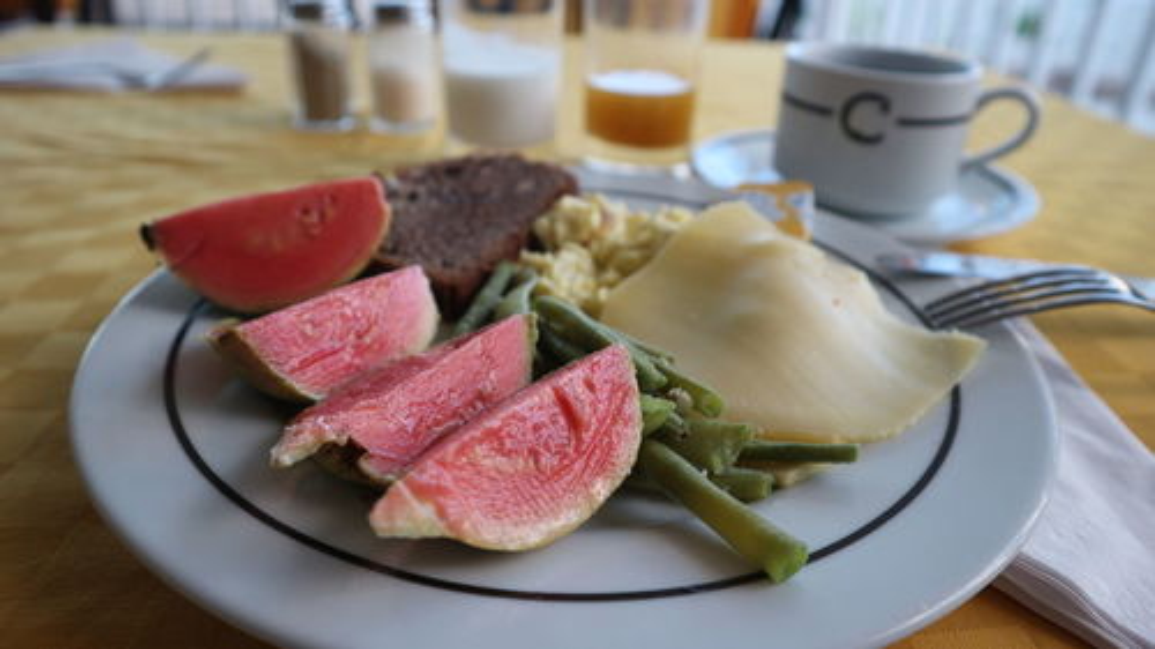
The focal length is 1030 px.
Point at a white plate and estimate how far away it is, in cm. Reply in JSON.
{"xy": [932, 227], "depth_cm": 36.8}
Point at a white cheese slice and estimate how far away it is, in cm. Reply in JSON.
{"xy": [786, 333], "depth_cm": 26.5}
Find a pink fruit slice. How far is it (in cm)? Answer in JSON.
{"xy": [525, 463], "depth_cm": 21.6}
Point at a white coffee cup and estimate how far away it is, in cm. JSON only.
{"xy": [883, 125], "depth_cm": 36.8}
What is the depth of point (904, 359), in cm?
27.0
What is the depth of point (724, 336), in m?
0.268
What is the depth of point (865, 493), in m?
0.226
